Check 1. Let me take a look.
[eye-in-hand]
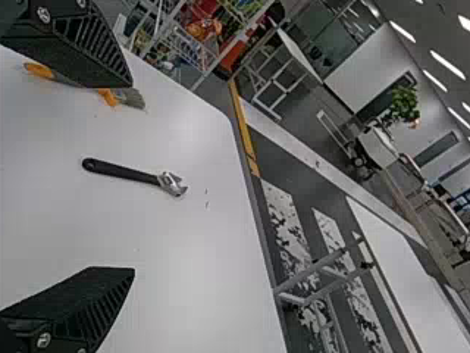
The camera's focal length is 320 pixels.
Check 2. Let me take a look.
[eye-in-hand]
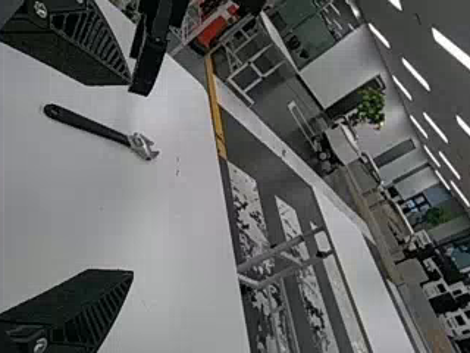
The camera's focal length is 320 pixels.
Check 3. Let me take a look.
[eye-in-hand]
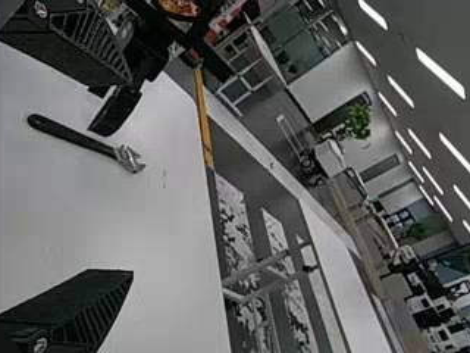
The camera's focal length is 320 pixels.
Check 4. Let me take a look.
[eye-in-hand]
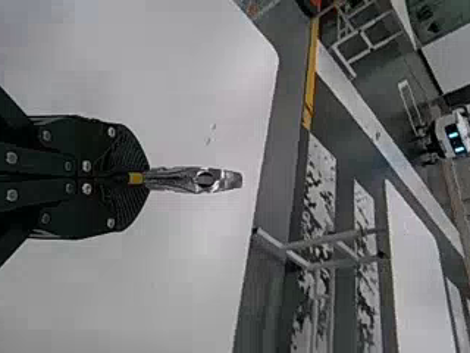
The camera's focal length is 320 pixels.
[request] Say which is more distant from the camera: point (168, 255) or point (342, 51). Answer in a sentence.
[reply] I think point (342, 51).
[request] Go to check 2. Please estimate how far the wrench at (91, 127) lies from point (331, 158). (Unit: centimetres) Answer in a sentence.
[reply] I'd say 548.2cm.
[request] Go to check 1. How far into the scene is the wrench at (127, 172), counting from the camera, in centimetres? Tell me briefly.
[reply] Estimated at 54.0cm.
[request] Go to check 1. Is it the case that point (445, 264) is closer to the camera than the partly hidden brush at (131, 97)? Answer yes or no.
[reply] No
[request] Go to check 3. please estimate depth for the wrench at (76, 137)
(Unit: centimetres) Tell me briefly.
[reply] Approximately 47.8cm.
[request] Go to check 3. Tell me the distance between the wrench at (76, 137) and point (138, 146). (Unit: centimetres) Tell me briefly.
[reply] Somewhere around 14.3cm.
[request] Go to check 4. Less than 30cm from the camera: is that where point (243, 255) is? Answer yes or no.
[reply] No
